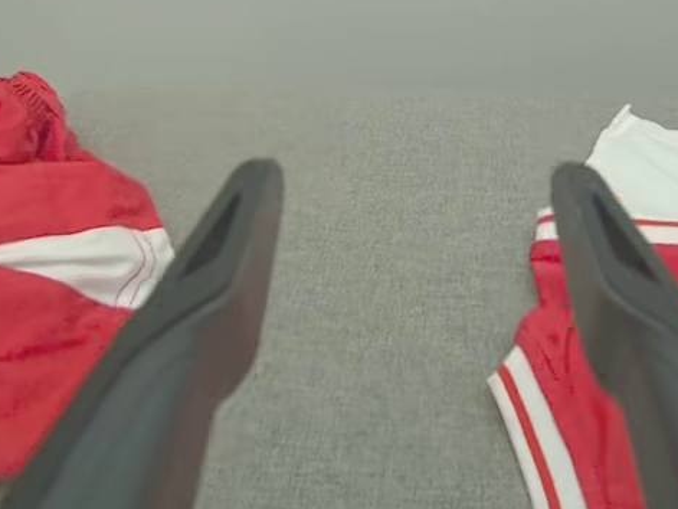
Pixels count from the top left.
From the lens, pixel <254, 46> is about 75.5 centimeters away.
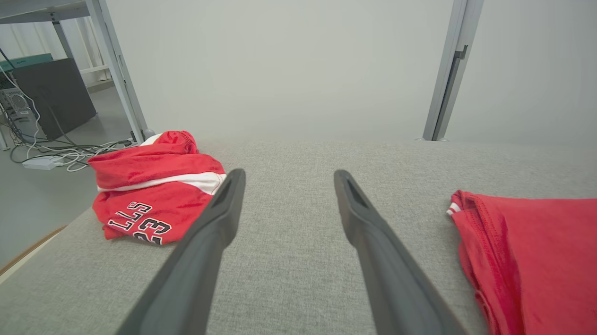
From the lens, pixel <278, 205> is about 27.5 centimeters away.
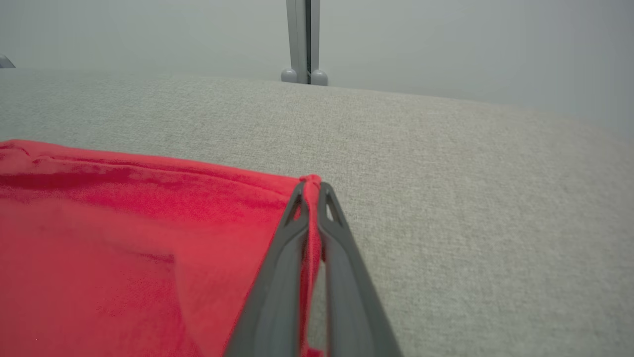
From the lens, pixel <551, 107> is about 48.9 centimeters away.
